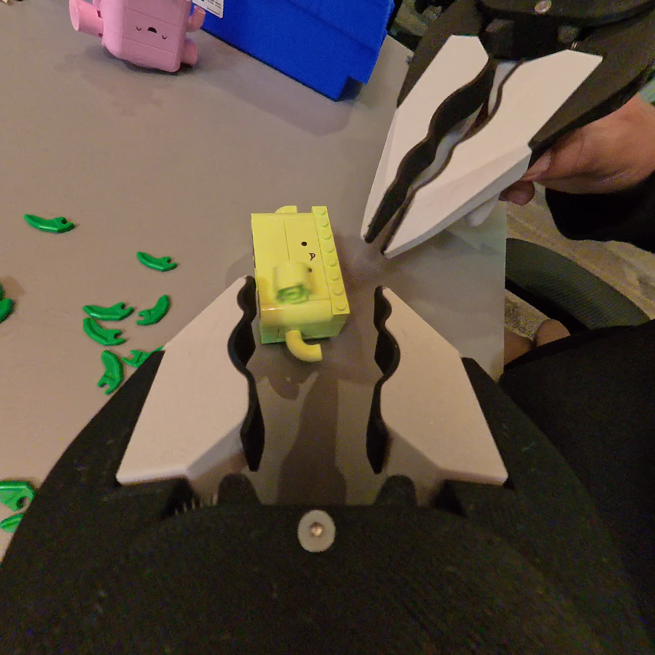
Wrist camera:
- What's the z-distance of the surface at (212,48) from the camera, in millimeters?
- Approximately 256 millimeters.
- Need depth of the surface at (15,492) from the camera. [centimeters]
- Maybe 11.0 centimeters.
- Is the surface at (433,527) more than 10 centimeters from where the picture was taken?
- No.
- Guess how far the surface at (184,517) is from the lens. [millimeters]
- Its depth is about 52 millimeters.
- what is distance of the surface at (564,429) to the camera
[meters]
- I'd estimate 0.165 meters.
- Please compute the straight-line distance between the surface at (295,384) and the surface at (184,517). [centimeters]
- About 11.4 centimeters apart.
